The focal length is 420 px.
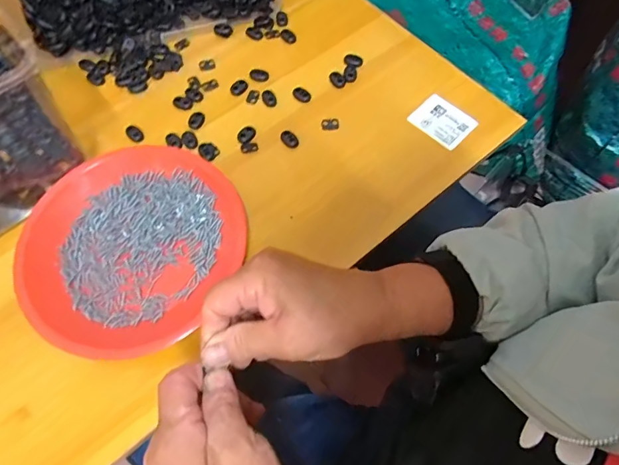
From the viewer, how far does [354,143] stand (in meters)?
0.441

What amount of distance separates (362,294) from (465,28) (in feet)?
2.524

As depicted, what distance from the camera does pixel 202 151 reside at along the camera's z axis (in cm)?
42.9

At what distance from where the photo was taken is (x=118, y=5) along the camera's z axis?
0.475 m

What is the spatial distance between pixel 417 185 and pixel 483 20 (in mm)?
600

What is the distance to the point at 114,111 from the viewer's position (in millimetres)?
454

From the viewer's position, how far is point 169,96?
46.0 cm

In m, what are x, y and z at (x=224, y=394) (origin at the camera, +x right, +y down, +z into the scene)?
(-0.051, 0.098, 0.253)

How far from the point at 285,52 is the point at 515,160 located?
1.987 ft

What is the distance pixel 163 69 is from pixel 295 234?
251 mm

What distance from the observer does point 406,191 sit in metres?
0.424

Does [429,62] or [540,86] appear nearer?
[429,62]

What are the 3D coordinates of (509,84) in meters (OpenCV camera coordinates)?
(0.375, -0.279, 0.789)

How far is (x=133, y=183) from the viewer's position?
40.6 cm

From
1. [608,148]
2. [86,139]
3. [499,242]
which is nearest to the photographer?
[499,242]

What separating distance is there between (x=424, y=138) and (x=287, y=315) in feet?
0.904

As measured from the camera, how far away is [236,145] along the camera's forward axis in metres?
0.435

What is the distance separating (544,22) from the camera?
790mm

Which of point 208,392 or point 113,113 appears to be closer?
point 208,392

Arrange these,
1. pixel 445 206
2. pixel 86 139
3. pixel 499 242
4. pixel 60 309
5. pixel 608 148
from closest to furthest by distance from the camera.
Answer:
pixel 499 242 → pixel 60 309 → pixel 86 139 → pixel 445 206 → pixel 608 148

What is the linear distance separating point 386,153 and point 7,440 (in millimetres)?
414

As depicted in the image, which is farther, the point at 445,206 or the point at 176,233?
the point at 445,206

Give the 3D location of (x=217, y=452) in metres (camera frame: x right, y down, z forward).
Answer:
(-0.049, 0.118, 0.225)
